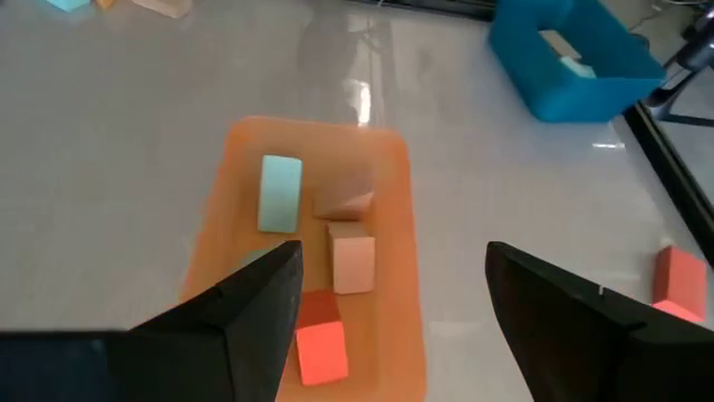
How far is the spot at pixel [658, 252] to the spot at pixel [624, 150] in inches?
5.1 inches
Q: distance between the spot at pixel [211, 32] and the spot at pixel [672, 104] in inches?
92.7 inches
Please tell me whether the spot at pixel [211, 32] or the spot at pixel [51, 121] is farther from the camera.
the spot at pixel [211, 32]
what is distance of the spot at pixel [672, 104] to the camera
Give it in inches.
74.0 inches
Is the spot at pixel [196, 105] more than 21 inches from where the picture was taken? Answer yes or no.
no
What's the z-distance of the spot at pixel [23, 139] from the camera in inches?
11.8 inches
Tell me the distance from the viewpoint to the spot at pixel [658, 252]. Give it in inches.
12.9 inches
